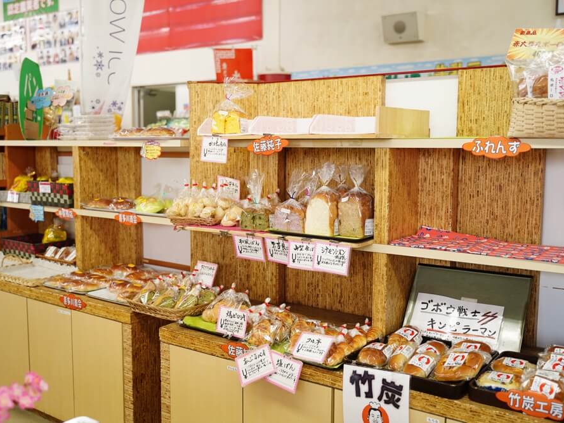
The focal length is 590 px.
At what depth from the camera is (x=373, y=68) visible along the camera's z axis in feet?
16.4

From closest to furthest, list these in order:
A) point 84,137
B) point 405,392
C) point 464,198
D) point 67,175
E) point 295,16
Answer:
1. point 405,392
2. point 464,198
3. point 84,137
4. point 67,175
5. point 295,16

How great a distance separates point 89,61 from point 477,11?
2.84 metres

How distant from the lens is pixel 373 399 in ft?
7.05

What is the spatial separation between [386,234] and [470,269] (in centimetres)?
42

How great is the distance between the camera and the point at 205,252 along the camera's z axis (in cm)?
324

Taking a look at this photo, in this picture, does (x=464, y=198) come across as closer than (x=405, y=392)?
No

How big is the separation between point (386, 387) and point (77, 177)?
2409 millimetres

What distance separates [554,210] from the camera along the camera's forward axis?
7.63 feet

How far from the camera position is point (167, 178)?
3649 mm

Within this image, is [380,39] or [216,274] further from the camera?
[380,39]

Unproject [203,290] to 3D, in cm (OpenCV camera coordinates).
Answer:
(-39, 40, 298)

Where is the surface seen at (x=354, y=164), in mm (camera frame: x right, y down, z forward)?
(332, -214, 2696)

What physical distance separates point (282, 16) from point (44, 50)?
3.04 metres

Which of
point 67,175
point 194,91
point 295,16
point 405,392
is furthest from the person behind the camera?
point 295,16

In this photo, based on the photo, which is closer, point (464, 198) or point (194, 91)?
point (464, 198)

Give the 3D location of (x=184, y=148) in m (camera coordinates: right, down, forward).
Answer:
(-0.58, -0.37, 3.52)

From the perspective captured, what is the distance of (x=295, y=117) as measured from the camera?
9.13 ft

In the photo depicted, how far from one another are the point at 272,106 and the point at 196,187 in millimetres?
592

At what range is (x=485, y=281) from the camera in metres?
2.45

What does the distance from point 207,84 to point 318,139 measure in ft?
2.70

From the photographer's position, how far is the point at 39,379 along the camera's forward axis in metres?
1.16

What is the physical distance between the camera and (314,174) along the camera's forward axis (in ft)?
8.93
